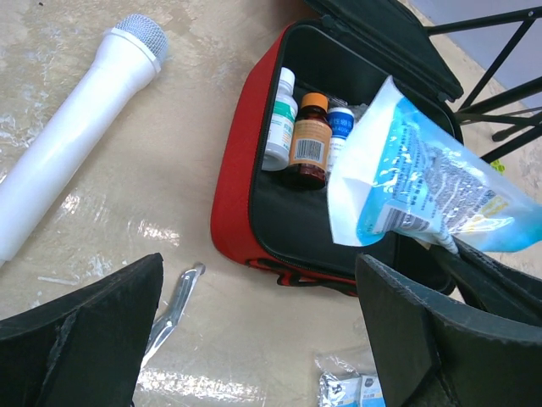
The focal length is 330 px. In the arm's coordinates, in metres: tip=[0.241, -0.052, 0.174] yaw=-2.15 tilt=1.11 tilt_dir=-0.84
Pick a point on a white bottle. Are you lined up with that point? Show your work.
White bottle: at (284, 109)
Going straight down, the gripper lands at: (176, 267)
Offset right in the image ≈ 0.077 m
Offset up in the image ≈ 0.145 m
Image right, in the arm's axes = (cos(yaw), sin(yaw)) = (cos(-2.15), sin(-2.15)) = (-0.547, -0.837)
Image up, in the arm's axes = (-sin(yaw), cos(yaw)) = (0.837, -0.547)
Move = offset right × image right + offset up × image up = 0.077 × (-0.547, -0.837) + 0.145 × (0.837, -0.547) = (0.079, -0.144) m
Goal = tip + move = (0.241, -0.052) + (0.079, -0.144) = (0.320, -0.196) m
Distance to move = √(0.079² + (-0.144)²) = 0.164 m
Lined up (within 0.02 m)? 0.164 ≥ 0.02, so no
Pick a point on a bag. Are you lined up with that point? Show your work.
Bag: at (269, 226)
Going straight down, the gripper lands at: (176, 267)
Offset right in the image ≈ 0.088 m
Offset up in the image ≈ 0.042 m
Image right, in the arm's axes = (cos(yaw), sin(yaw)) = (cos(-2.15), sin(-2.15)) = (-0.547, -0.837)
Image up, in the arm's axes = (-sin(yaw), cos(yaw)) = (0.837, -0.547)
Move = offset right × image right + offset up × image up = 0.088 × (-0.547, -0.837) + 0.042 × (0.837, -0.547) = (-0.013, -0.097) m
Goal = tip + move = (0.241, -0.052) + (-0.013, -0.097) = (0.228, -0.149) m
Distance to move = √((-0.013)² + (-0.097)²) = 0.098 m
Lined up (within 0.02 m)? 0.098 ≥ 0.02, so no
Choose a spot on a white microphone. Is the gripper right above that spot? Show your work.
White microphone: at (130, 55)
Going straight down, the gripper lands at: (176, 267)
Offset right in the image ≈ -0.057 m
Offset up in the image ≈ 0.161 m
Image right, in the arm's axes = (cos(yaw), sin(yaw)) = (cos(-2.15), sin(-2.15)) = (-0.547, -0.837)
Image up, in the arm's axes = (-sin(yaw), cos(yaw)) = (0.837, -0.547)
Move = offset right × image right + offset up × image up = -0.057 × (-0.547, -0.837) + 0.161 × (0.837, -0.547) = (0.166, -0.040) m
Goal = tip + move = (0.241, -0.052) + (0.166, -0.040) = (0.407, -0.092) m
Distance to move = √(0.166² + (-0.040)²) = 0.171 m
Lined up (within 0.02 m)? 0.171 ≥ 0.02, so no
